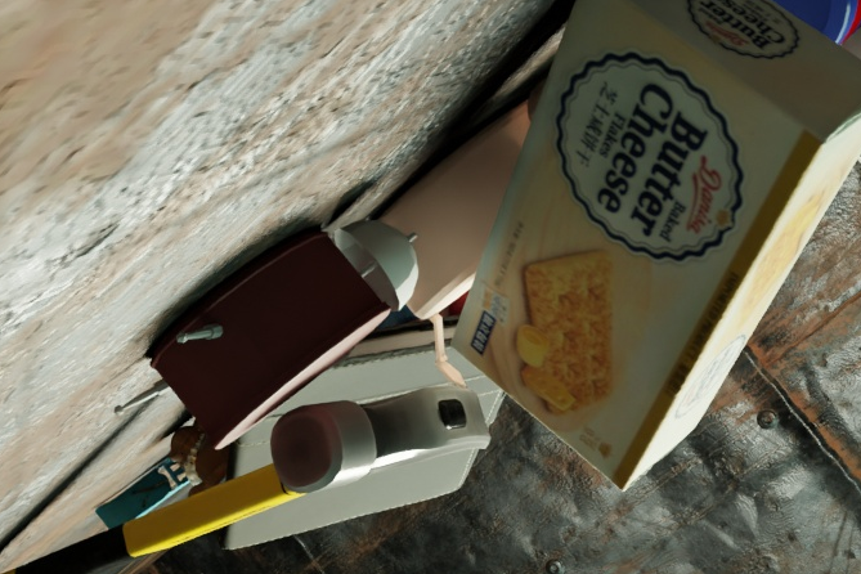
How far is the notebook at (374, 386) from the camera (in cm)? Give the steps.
Edge pixels: (233, 466), (503, 393)
Real size ≈ 16.6 cm
Size in pixels = √((503 − 233)² + (466 − 393)²) = 280 px
Focal length ≈ 1180 px
Depth = focal length × real size / size in pixels = 1180 × 16.6 / 280 = 70.0 cm
